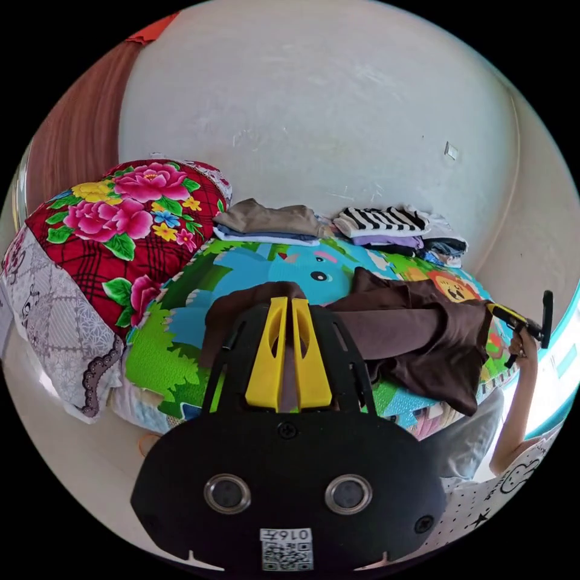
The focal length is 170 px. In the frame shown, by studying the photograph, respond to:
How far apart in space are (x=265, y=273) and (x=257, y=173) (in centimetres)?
77.3

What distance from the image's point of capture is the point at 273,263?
0.585 m

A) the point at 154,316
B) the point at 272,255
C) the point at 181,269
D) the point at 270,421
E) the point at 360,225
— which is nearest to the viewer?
the point at 270,421

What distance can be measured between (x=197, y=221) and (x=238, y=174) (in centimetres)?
56.2

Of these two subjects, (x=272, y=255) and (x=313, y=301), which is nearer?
(x=313, y=301)

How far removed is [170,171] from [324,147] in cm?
84.5

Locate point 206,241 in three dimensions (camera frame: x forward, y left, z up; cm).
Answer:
(62.2, 35.7, 22.1)

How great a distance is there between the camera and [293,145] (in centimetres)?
76.7

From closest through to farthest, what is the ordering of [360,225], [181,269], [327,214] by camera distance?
[181,269] → [360,225] → [327,214]

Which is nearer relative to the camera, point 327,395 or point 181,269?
point 327,395

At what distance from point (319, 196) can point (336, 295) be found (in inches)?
31.90

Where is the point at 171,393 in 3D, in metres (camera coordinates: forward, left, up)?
(0.236, 0.227, -0.180)

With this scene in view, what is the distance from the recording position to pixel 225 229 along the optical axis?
0.658 meters

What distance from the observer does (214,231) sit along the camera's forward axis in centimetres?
64.3

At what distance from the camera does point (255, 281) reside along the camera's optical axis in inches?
19.57

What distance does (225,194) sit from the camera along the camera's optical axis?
797mm

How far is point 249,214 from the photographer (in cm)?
78.4

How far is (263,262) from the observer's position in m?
0.581

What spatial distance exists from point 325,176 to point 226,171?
619 millimetres

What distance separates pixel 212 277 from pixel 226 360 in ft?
1.521

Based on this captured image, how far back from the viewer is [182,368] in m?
0.273

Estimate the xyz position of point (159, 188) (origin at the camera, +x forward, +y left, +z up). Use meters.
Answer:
(0.462, 0.527, 0.421)

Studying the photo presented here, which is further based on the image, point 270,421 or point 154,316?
point 154,316
